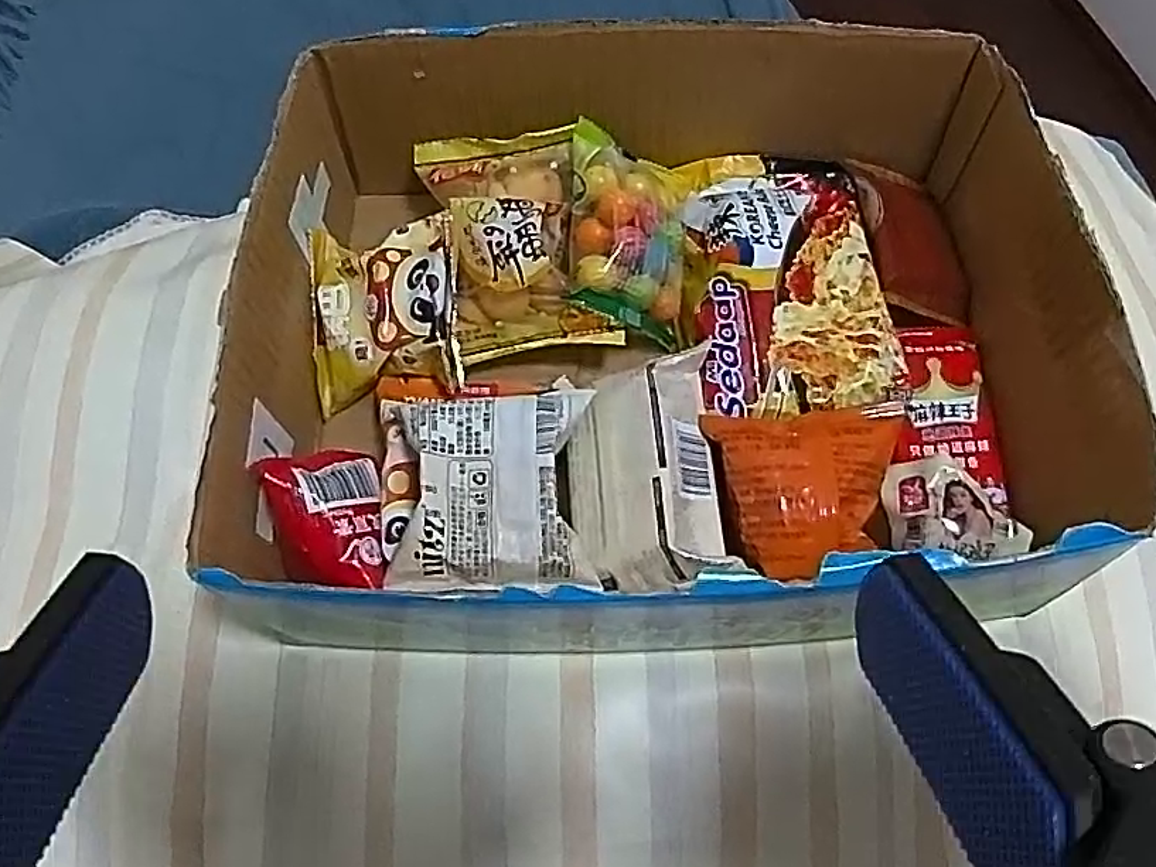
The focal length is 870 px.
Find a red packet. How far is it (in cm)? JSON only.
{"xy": [328, 497], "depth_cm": 29.0}
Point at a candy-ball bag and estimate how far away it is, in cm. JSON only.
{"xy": [626, 228], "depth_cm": 35.5}
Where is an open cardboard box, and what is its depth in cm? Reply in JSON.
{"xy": [1057, 277], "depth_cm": 29.0}
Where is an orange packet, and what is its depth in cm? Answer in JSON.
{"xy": [802, 490], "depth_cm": 29.7}
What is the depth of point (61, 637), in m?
0.087
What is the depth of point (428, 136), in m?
0.397
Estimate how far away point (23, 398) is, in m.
0.358
